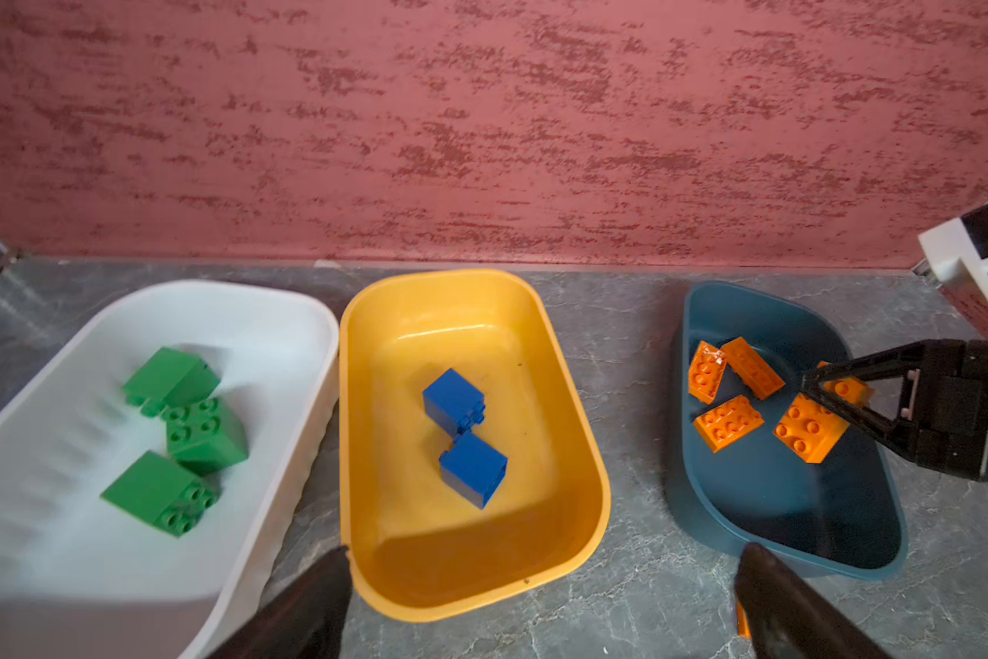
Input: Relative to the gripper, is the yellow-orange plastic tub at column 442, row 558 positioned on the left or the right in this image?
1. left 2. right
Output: 1.
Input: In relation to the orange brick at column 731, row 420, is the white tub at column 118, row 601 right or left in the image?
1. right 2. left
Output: 2.
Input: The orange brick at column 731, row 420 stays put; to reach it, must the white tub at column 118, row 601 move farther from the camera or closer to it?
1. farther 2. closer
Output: 1.
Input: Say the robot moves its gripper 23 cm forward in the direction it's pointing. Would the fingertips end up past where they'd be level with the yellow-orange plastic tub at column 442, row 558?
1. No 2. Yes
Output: 2.
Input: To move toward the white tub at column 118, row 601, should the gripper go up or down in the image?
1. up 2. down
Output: 2.
